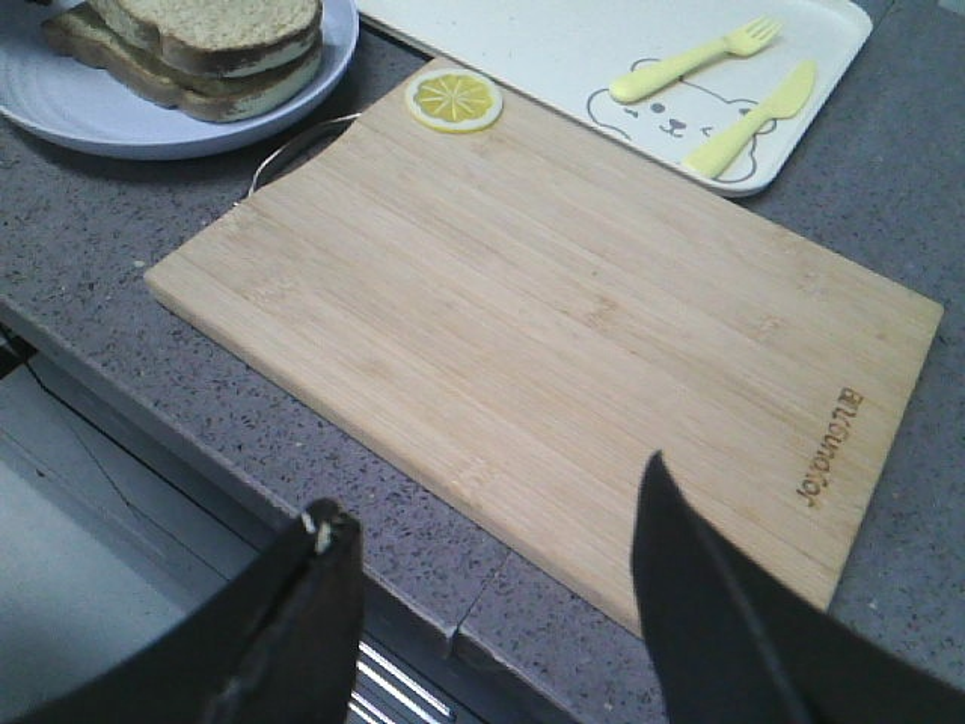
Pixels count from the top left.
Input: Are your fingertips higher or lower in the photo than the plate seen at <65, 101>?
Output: Lower
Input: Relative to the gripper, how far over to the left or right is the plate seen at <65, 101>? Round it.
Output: Left 25 cm
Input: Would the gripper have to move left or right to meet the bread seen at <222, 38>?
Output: Left
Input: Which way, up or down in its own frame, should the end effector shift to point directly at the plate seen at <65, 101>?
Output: Up
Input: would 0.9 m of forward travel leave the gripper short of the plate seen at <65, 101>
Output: No
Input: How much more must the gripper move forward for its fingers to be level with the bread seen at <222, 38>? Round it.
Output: 34 cm
